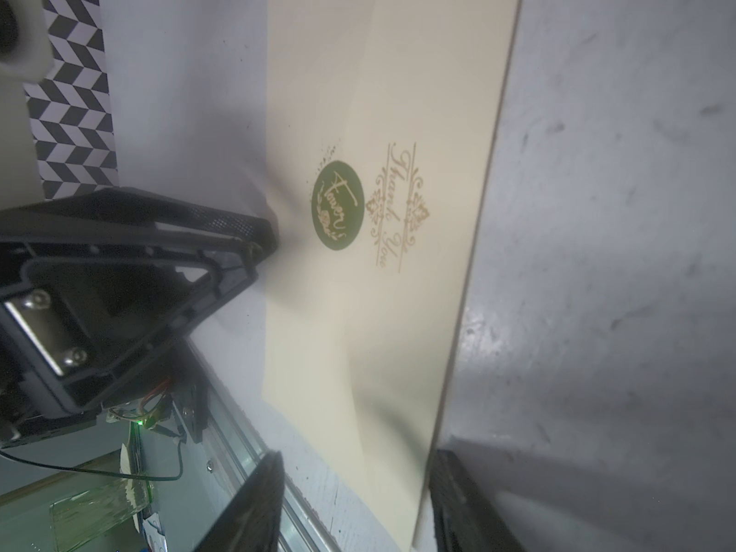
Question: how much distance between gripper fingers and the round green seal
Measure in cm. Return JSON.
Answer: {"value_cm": 8.3}

